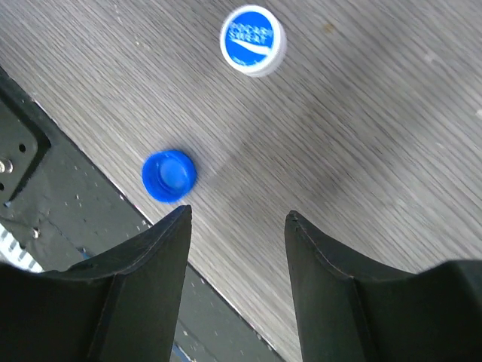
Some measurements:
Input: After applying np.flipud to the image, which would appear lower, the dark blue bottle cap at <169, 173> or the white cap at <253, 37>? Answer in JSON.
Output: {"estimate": "the white cap"}
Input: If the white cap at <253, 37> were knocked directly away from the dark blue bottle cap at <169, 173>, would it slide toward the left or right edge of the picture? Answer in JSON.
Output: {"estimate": "right"}
